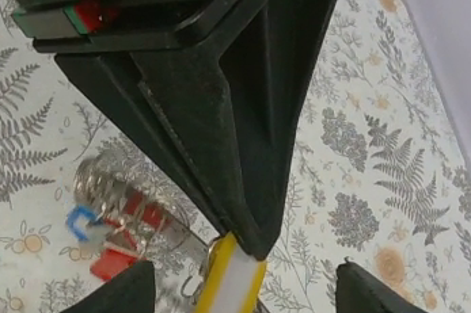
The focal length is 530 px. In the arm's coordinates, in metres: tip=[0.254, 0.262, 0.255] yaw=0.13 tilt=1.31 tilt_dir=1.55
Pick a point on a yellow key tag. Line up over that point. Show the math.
Yellow key tag: pixel (234, 278)
Going straight down, the gripper lands at: (229, 282)
Gap right in the picture ≈ 0.002 m
Gap up in the picture ≈ 0.002 m
Picture right, in the arm's axes = (cos(yaw), sin(yaw)) = (cos(0.13), sin(0.13)) = (0.992, 0.130)
Picture up, in the arm's axes = (-sin(yaw), cos(yaw)) = (-0.130, 0.992)
Move = gap right · picture right + gap up · picture up = 0.002 · (0.992, 0.130) + 0.002 · (-0.130, 0.992) = (0.002, 0.002) m
Target = tip + move = (0.254, 0.262) + (0.002, 0.002) = (0.256, 0.264) m
Length of the move = √(0.002² + 0.002²) = 0.003 m
Already lined up (within 0.02 m)? 0.003 < 0.02, so yes
